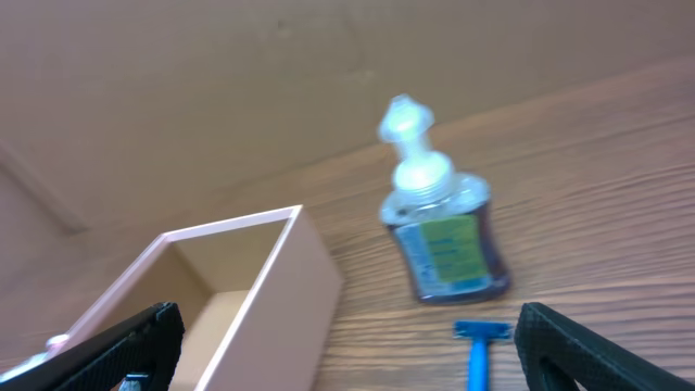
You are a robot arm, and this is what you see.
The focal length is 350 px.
dist pixel [209, 72] to pixel [513, 322] (metres): 0.585
nearer of pixel [456, 118] and pixel [513, 322]: pixel [513, 322]
less depth (pixel [105, 90] vs pixel [333, 240]): pixel [333, 240]
pixel [274, 360]/pixel [209, 72] closer to camera: pixel [274, 360]
distance camera to pixel [510, 71] (metres): 0.526
